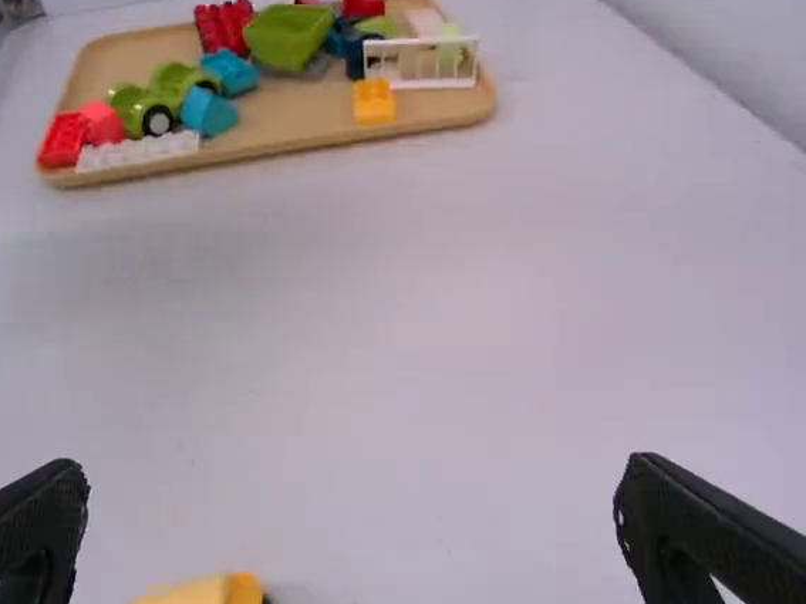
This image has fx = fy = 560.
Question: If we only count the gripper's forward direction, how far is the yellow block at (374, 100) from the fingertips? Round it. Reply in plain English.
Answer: The yellow block at (374, 100) is 40 cm ahead.

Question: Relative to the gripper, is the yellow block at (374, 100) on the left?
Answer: no

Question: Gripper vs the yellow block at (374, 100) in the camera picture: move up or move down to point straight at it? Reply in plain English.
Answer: The gripper should go up.

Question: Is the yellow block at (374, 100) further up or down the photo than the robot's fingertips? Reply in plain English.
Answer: The yellow block at (374, 100) is further up in the photo.

